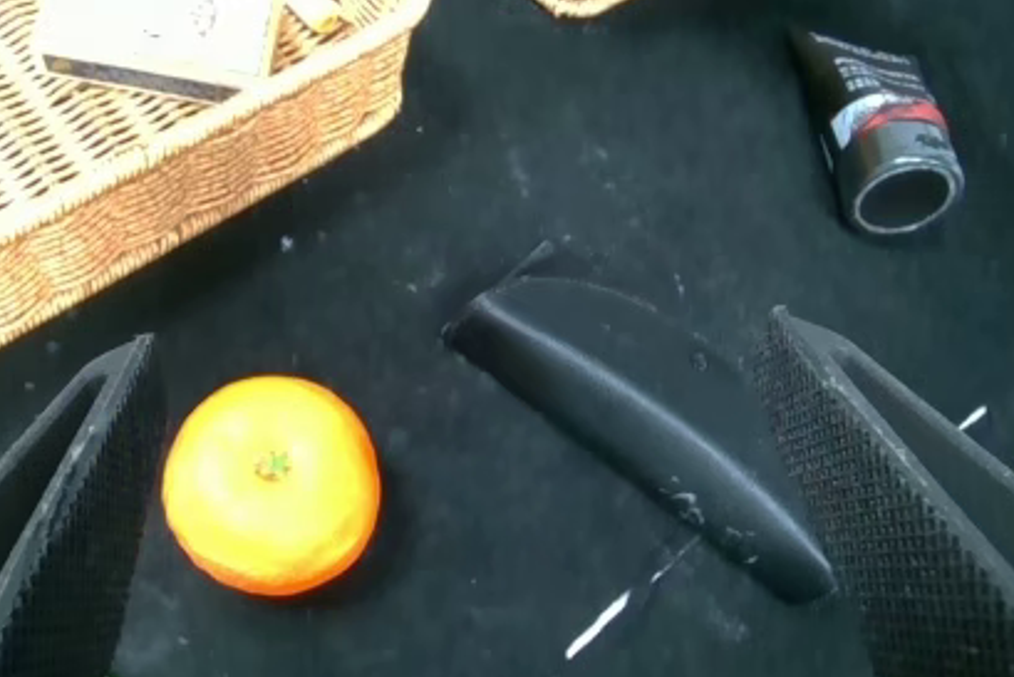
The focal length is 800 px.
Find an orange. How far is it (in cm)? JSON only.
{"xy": [271, 467], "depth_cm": 25.7}
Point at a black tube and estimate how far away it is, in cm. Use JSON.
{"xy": [871, 100], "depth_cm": 37.9}
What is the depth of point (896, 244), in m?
0.394
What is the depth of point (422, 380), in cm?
33.1
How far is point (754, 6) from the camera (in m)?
0.435
